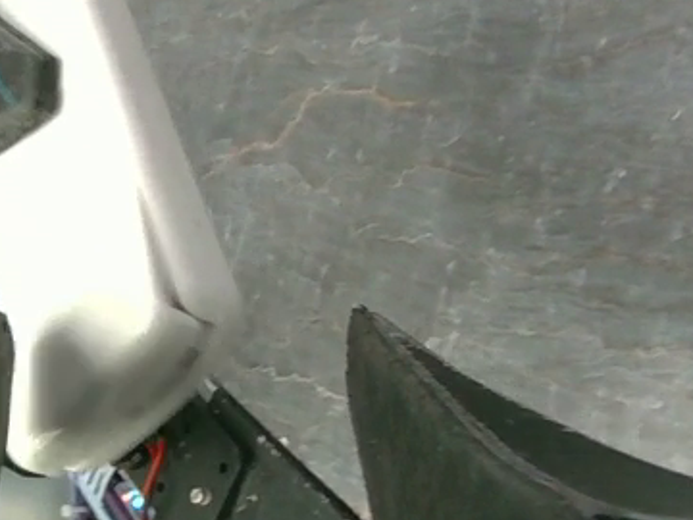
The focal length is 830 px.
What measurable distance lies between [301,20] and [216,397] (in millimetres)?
226

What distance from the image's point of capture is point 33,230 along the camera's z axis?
158 millimetres

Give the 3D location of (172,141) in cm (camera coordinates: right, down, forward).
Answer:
(-3.3, -2.2, 15.3)

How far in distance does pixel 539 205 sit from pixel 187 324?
255 millimetres

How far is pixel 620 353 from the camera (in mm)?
327

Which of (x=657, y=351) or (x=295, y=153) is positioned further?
(x=295, y=153)

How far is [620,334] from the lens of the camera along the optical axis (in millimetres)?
328

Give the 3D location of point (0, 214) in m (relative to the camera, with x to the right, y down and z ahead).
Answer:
(-0.074, -0.010, 0.168)

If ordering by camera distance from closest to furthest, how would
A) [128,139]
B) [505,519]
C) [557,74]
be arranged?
[505,519] → [128,139] → [557,74]

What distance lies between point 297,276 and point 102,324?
313mm

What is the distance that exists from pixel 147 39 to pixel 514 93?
33.5 centimetres

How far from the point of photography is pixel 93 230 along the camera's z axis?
14.5cm

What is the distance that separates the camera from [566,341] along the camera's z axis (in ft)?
1.12

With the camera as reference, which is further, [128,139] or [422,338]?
[422,338]

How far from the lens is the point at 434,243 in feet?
1.29

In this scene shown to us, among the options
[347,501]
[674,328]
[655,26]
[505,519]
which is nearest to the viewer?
[505,519]

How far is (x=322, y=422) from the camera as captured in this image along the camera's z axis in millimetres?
416

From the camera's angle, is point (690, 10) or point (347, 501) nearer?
point (690, 10)

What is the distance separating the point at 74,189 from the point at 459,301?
9.79 inches

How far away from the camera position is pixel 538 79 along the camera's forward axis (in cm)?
37.4

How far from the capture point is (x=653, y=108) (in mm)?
337

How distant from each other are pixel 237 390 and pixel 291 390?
4.2 cm

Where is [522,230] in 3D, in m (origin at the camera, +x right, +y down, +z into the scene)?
(0.070, -0.013, 0.364)
